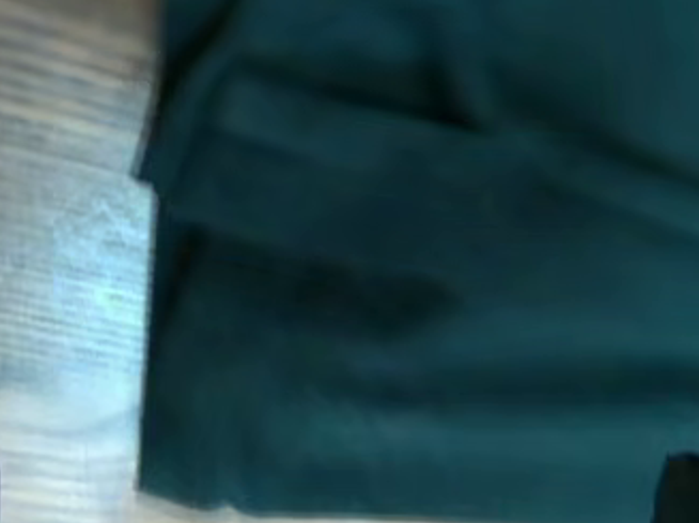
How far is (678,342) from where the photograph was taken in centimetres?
17.6

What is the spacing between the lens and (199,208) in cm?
14.4

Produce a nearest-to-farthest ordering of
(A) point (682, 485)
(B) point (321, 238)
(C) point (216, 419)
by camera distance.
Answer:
(A) point (682, 485) < (B) point (321, 238) < (C) point (216, 419)

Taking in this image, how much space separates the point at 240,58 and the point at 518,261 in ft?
0.249

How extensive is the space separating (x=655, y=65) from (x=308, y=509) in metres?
0.144

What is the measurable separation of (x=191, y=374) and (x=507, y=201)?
0.085 meters

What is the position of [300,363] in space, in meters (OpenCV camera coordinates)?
(-0.012, 0.025, 0.169)

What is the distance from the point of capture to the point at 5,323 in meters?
0.155

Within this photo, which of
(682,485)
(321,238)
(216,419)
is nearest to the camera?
(682,485)

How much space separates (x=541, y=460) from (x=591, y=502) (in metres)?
0.026

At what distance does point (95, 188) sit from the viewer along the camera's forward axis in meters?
0.139

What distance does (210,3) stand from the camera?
0.400 feet

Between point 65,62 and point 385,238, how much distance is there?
7.3 cm

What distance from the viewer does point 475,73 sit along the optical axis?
0.437ft

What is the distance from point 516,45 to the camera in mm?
131

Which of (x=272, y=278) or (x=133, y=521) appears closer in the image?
(x=272, y=278)

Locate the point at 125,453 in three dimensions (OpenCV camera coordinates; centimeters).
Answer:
(-5.8, 5.0, 18.0)

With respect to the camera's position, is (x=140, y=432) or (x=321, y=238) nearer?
(x=321, y=238)

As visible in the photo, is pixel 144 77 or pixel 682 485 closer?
pixel 682 485

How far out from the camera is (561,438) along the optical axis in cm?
19.1

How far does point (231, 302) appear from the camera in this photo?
0.518ft

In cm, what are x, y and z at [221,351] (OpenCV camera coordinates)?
(-3.0, 2.1, 16.5)

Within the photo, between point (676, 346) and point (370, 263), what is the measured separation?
0.083 metres
